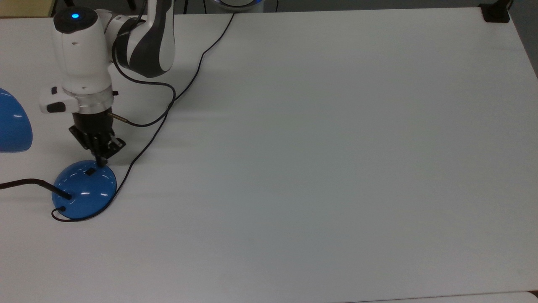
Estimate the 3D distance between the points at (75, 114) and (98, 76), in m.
0.106
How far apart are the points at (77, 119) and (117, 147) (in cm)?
9.6
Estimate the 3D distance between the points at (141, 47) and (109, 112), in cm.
15.8
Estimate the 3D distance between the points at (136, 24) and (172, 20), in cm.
6.6
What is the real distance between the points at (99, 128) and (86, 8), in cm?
22.9
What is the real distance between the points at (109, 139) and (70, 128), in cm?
9.8
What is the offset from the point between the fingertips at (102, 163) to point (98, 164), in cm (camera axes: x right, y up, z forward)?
-0.5, -0.2, -1.1
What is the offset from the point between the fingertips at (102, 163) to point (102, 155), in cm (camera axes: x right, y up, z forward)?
1.7, 2.0, -3.8
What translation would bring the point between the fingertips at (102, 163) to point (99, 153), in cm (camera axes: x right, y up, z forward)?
1.5, 2.4, -4.6
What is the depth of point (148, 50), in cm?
67.7
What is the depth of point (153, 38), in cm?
67.8
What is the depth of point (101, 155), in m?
0.823
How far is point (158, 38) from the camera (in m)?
0.684
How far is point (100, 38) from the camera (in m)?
0.634
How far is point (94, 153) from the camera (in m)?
0.827
